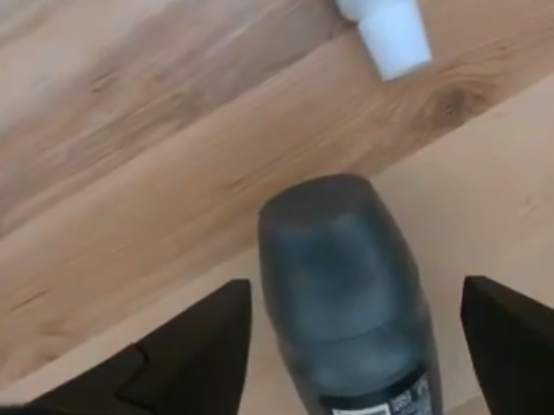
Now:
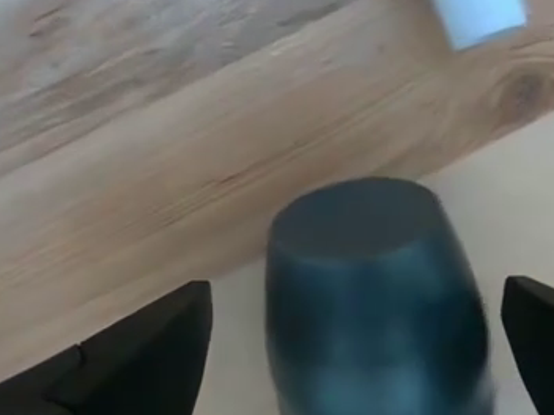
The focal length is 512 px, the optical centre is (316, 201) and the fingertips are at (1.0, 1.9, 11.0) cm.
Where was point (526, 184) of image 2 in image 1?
[462, 172]
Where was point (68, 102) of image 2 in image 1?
[120, 136]
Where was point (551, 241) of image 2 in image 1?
[486, 215]
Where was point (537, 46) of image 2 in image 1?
[457, 69]
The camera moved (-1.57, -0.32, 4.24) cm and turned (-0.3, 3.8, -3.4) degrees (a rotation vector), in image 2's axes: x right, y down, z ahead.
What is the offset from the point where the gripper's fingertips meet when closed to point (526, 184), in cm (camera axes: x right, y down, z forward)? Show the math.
In image 1: (462, 172)
Lens distortion: small
Without the rotation = (462, 172) rotated by (0.3, -3.8, 3.4) degrees = (427, 177)
Parallax in x = 427 - 526 = -99 px
Pixels from centre = 427 - 316 = 111 px
Depth = (focal length * move right - pixels from centre * move ahead) / parallax = (512 * (-1.57) - 111 * 4.24) / (-99) = (-803.84 - 470.64) / (-99) = -1274.48 / (-99) = 12.9 cm
Right of the camera = (x - centre x) * depth / focal length = (526 - 316) * 12.9 / 512 = 5.3 cm
Down from the camera = (y - centre y) * depth / focal length = (184 - 201) * 12.9 / 512 = -0.4 cm
From the fingertips = (right, down, depth) - fingertips = (5.3, -0.4, 12.9) - (1.0, 1.9, 11.0) = (4.3, -2.3, 1.9) cm
Is that point where the fingertips would close? no
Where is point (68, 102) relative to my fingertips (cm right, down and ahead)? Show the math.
In image 1: (120, 136)
Lens distortion: small
Without the rotation = (120, 136) rotated by (0.3, -3.8, 3.4) degrees = (84, 119)
Parallax in y = 119 - 102 = 17 px
Pixels from centre = 119 - 201 = -82 px
Depth = (focal length * move down - pixels from centre * move ahead) / parallax = (512 * (-0.32) - (-82) * 4.24) / 17 = (-163.84 - (-347.68)) / 17 = 183.84 / 17 = 10.8 cm
Right of the camera = (x - centre x) * depth / focal length = (68 - 316) * 10.8 / 512 = -5.2 cm
Down from the camera = (y - centre y) * depth / focal length = (102 - 201) * 10.8 / 512 = -2.1 cm
From the fingertips = (right, down, depth) - fingertips = (-5.2, -2.1, 10.8) - (1.0, 1.9, 11.0) = (-6.2, -4.0, -0.2) cm
Is that point where the fingertips would close? no
